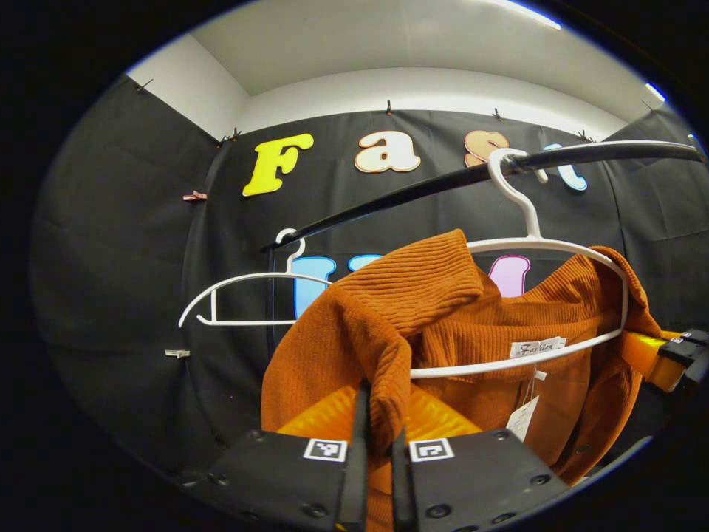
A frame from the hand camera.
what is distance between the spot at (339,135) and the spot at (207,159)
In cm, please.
65.4 centimeters
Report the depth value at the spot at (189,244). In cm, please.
80.4 centimeters
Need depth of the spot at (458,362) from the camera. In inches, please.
6.3 inches
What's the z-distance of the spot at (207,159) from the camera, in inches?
34.5 inches
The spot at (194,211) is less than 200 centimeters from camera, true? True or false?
true
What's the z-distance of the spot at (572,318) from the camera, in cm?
14.2 centimeters
